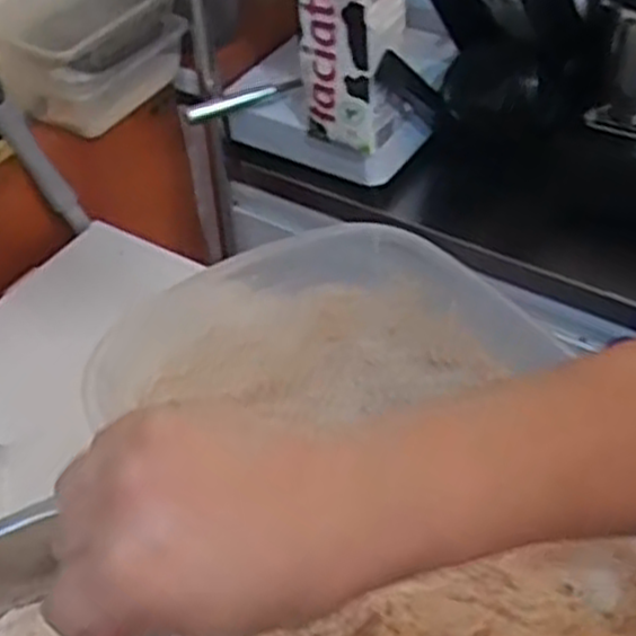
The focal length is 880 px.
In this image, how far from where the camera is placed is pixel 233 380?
632 millimetres

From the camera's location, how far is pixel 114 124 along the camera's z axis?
894 millimetres

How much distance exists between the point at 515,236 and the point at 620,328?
13.2 cm

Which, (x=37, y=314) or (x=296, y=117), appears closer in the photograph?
(x=37, y=314)

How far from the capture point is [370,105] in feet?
2.674

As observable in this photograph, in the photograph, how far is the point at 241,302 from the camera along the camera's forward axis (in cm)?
64.0

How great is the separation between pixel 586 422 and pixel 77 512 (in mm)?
168

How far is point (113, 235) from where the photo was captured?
0.841 m

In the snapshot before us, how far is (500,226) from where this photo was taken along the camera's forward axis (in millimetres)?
863

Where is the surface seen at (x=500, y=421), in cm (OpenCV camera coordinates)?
(6.1, 3.5, 29.7)

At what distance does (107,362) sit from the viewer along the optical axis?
551 mm

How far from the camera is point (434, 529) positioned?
0.284 meters

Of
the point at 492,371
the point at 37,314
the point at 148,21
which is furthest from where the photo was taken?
the point at 148,21

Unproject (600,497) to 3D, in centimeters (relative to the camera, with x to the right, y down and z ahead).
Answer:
(9.3, 5.9, 29.0)

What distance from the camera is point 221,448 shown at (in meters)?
0.281

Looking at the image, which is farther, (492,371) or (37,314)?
(37,314)

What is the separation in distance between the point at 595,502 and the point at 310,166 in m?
0.691

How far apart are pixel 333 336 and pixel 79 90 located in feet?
1.200

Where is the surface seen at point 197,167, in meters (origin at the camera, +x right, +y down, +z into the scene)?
(-0.136, -0.170, 1.000)

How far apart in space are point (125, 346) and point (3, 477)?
0.172 meters

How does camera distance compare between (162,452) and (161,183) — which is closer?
(162,452)

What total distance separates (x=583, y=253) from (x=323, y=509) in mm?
637

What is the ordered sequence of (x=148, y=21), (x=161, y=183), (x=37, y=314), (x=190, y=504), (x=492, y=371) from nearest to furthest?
(x=190, y=504) < (x=492, y=371) < (x=37, y=314) < (x=148, y=21) < (x=161, y=183)
